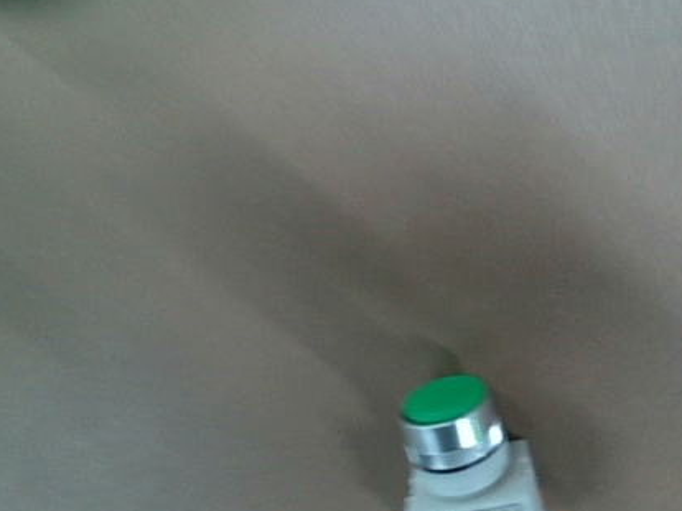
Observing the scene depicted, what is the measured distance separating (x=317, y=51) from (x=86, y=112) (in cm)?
6.9

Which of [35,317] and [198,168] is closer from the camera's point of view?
[198,168]

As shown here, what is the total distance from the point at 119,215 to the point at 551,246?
0.13 meters

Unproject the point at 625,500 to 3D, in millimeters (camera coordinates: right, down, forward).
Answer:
(91, 78, 191)

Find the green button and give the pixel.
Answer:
(460, 487)

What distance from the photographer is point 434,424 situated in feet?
0.57

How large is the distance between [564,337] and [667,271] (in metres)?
0.03

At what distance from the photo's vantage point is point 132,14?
17.9cm

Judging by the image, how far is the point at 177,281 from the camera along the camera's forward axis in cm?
20.1

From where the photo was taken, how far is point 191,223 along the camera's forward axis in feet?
0.64

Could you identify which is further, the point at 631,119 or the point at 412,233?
the point at 412,233

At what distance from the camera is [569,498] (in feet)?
0.64

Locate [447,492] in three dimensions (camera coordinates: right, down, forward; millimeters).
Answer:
(31, 68, 178)

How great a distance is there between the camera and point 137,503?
23.1 centimetres

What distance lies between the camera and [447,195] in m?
0.18

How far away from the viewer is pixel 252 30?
0.17 metres

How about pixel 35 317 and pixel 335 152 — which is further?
pixel 35 317

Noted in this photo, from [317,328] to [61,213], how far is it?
0.278 feet
